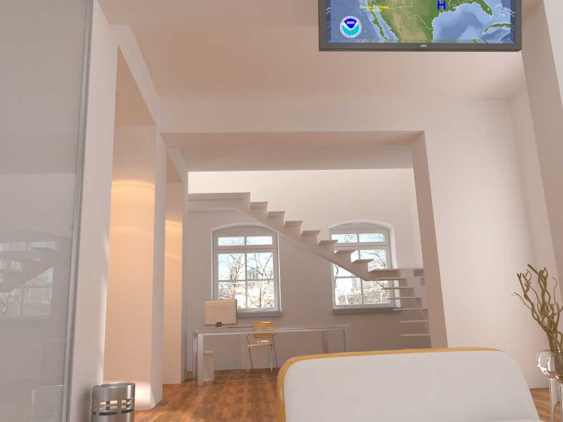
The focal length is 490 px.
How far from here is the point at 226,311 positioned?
727cm

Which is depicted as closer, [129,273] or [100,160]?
[100,160]

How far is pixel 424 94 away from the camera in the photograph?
583 centimetres

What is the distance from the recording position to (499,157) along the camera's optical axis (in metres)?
5.87

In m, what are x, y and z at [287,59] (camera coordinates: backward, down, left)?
(-4.95, -1.54, -0.06)

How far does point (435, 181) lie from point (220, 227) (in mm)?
4959

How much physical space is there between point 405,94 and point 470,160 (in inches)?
43.4

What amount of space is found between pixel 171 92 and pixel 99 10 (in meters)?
2.16

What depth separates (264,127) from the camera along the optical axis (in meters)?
5.76

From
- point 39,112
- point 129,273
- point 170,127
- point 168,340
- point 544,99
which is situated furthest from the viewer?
point 168,340

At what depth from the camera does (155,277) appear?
5254 mm

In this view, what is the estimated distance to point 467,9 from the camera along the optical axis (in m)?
3.30

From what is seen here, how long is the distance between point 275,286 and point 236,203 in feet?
6.27

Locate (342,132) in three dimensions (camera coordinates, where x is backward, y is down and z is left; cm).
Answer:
(-586, -94, -73)

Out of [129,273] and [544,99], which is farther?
[129,273]

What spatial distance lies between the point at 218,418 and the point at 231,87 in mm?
3434

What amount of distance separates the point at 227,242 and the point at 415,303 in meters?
5.20

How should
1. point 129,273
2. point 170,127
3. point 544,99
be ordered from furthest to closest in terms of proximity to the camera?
point 170,127
point 129,273
point 544,99

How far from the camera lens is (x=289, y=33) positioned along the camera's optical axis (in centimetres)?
450

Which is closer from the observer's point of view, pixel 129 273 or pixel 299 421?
pixel 299 421

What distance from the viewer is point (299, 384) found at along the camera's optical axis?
66.1 inches

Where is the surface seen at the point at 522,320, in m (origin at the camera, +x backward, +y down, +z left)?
(-5.44, 1.22, -2.69)

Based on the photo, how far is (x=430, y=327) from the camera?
5.83 metres
